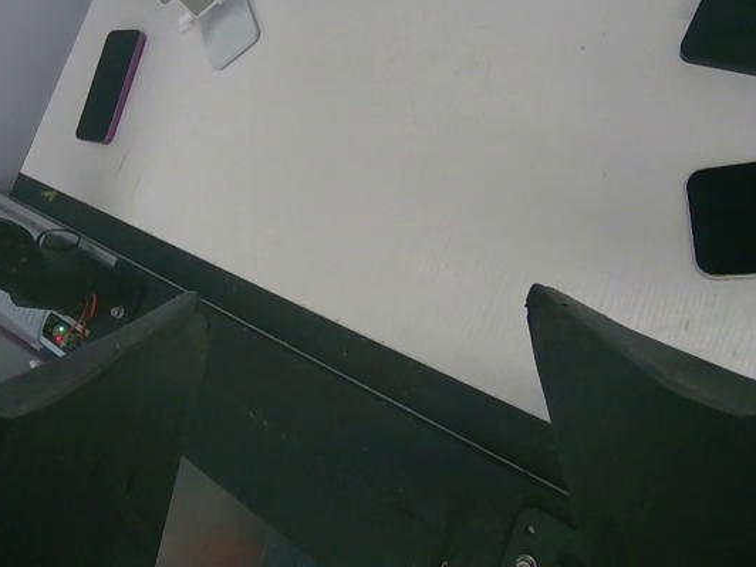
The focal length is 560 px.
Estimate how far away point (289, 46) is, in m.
0.553
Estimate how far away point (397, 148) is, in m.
0.465
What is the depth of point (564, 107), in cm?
40.3
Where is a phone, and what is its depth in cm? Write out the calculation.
Position in the image: (122, 49)
Edge pixels: (92, 142), (129, 30)
Apparent size = √((129 - 92)² + (142 - 30)²) = 118 px
Actual size ≈ 14.6 cm
Distance from the camera = focal length · actual size / apparent size = 560 · 14.6 / 118 = 69.3 cm
